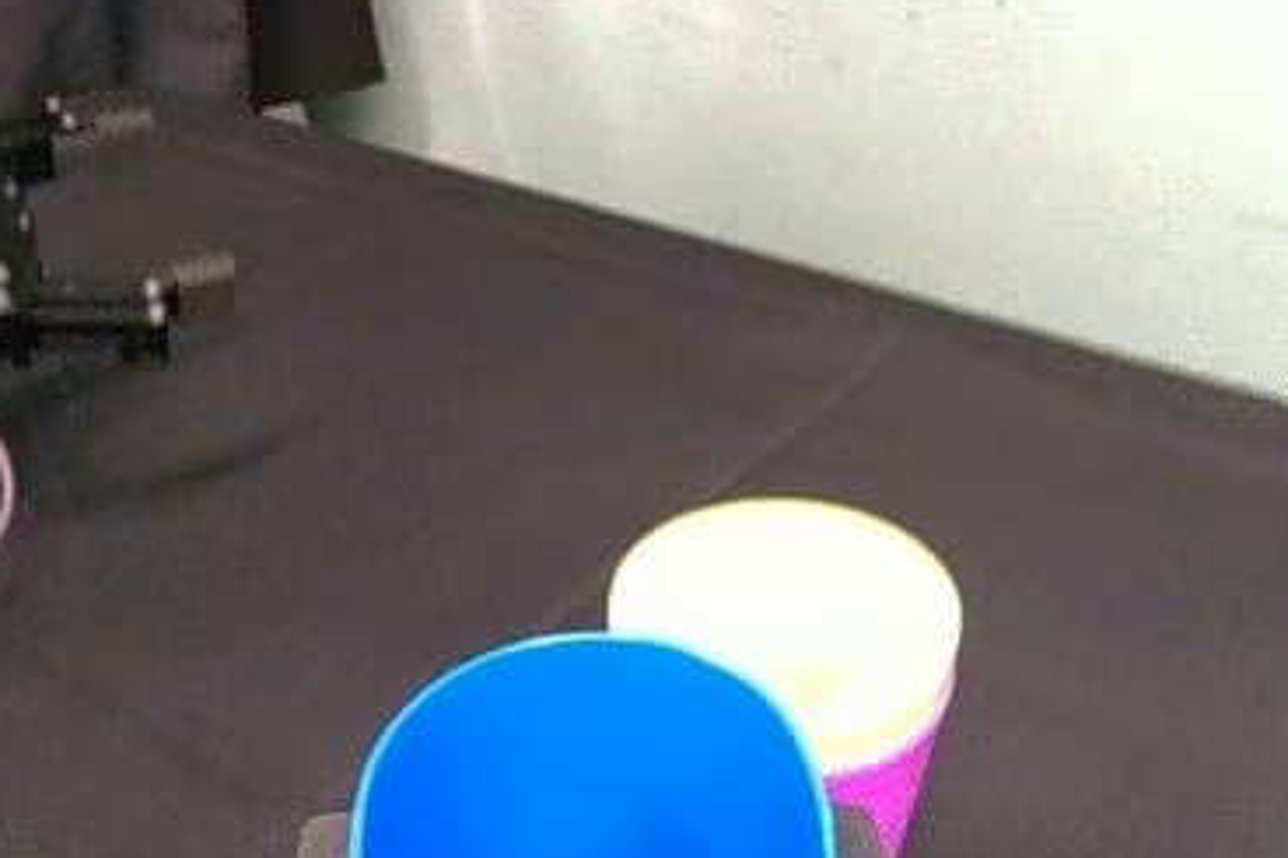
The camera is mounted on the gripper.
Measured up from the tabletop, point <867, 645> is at 4 inches.
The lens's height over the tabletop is 10 inches.
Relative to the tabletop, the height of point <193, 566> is 0 inches.
